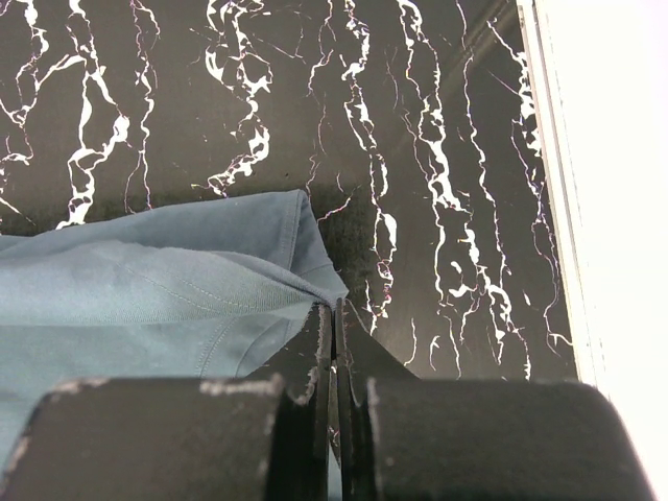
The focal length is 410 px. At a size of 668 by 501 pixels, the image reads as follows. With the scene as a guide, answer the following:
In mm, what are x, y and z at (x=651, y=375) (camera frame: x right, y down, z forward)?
(266, 102, 343)

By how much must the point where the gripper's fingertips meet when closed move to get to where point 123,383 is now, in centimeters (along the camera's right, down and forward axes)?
(-1.7, -0.8, -11.5)

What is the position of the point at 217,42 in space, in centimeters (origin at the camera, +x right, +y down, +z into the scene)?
(-9.9, -17.4, 33.2)

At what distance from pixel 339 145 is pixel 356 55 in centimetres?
8.2

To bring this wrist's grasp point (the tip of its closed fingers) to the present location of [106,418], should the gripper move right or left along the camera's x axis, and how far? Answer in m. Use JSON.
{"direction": "left", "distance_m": 0.017}

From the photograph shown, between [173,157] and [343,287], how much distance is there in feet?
0.55

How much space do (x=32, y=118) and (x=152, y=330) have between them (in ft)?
0.61

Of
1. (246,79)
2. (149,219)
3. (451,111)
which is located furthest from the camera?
(451,111)

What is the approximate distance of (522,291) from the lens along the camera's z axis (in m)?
0.35

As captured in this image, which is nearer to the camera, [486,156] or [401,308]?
[401,308]

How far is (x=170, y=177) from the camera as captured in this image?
1.038ft

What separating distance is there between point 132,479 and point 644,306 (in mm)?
420

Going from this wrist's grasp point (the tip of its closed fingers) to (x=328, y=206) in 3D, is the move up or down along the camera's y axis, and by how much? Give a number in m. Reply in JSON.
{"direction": "up", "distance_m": 0.059}

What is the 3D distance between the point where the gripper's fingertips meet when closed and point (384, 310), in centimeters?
18.8

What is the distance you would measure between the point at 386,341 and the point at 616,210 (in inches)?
9.43

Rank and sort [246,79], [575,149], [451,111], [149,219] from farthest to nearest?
1. [575,149]
2. [451,111]
3. [246,79]
4. [149,219]

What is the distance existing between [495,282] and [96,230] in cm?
31.7

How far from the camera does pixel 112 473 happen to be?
3.0cm

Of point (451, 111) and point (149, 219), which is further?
point (451, 111)

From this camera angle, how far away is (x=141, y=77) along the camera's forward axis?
0.32 meters

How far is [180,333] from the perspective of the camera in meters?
0.29

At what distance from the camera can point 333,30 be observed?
348mm

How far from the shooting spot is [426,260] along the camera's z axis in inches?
13.40

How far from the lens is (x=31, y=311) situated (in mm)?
267

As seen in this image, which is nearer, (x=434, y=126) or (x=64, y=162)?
(x=64, y=162)

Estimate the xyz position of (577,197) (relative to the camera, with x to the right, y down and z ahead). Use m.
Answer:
(0.220, -0.053, 0.372)

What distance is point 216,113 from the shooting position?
0.33 metres
